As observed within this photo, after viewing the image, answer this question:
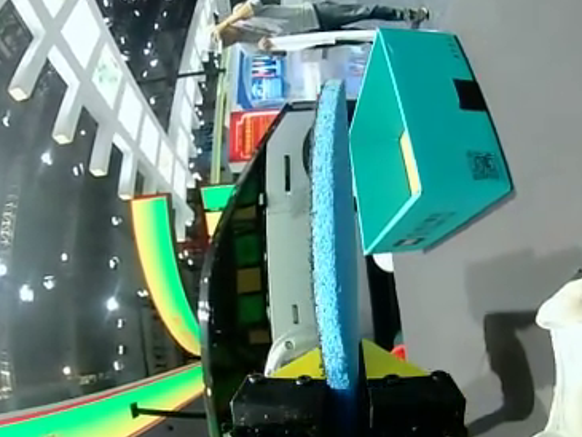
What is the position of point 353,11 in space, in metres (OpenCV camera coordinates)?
(0.388, -1.471, 2.055)

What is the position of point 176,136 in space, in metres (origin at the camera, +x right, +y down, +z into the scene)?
(-2.884, -1.999, 7.880)

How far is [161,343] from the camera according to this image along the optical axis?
21.889 feet

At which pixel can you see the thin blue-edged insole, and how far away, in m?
[329, 206], 0.093 m

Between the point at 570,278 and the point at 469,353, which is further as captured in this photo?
the point at 469,353

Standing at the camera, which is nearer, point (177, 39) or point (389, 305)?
point (389, 305)

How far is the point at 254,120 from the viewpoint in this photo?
7261 mm

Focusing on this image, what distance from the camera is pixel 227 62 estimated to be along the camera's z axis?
26.767ft

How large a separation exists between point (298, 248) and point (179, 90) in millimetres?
6974

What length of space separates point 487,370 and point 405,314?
0.431 m

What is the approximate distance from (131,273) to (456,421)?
7558 millimetres

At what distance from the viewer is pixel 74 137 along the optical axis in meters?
5.456

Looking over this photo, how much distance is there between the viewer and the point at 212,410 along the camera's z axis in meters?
2.398

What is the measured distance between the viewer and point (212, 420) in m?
2.376

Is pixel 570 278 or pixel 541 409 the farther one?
pixel 541 409

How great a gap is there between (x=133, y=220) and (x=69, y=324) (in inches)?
105.33

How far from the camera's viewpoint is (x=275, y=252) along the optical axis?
263.2cm

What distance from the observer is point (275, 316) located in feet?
8.126
